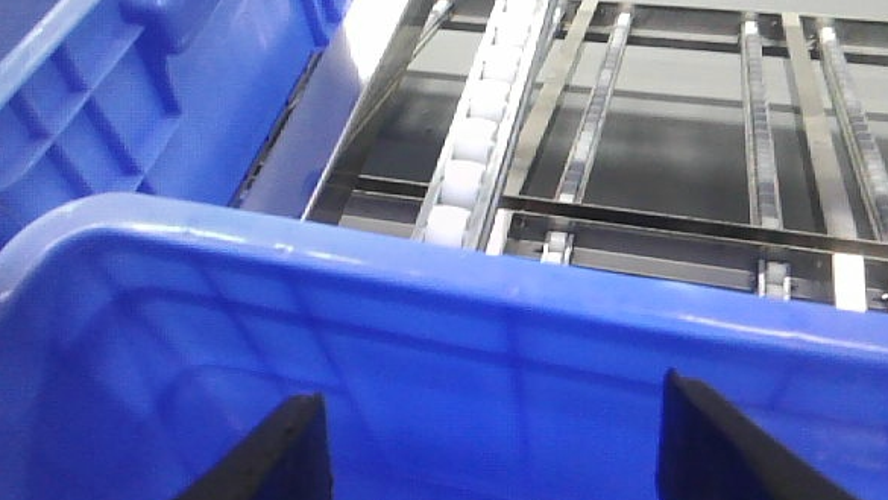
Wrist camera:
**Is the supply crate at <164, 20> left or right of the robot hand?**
left

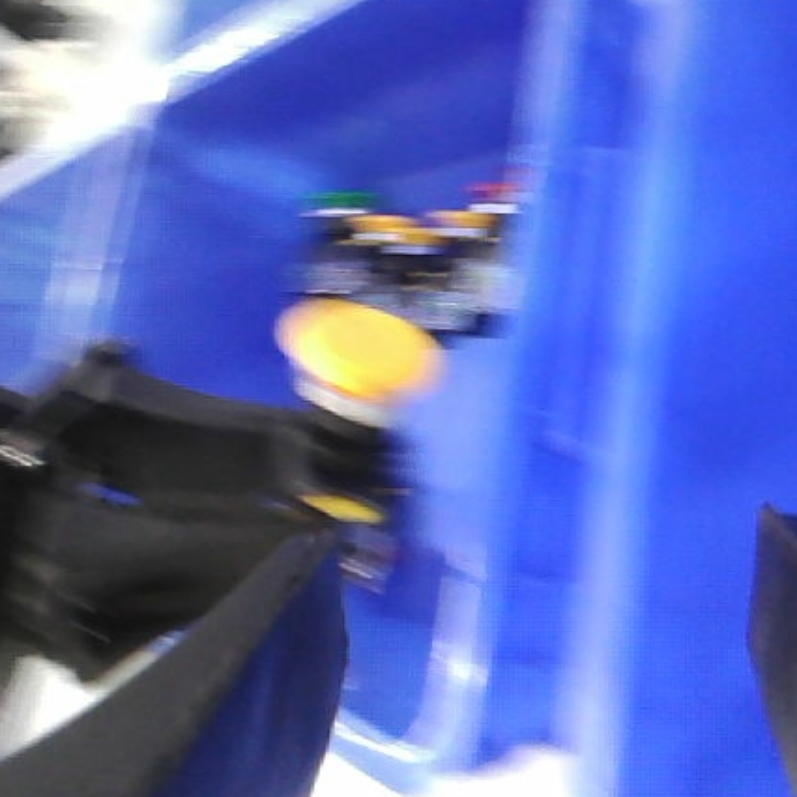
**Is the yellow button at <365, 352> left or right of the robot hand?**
left

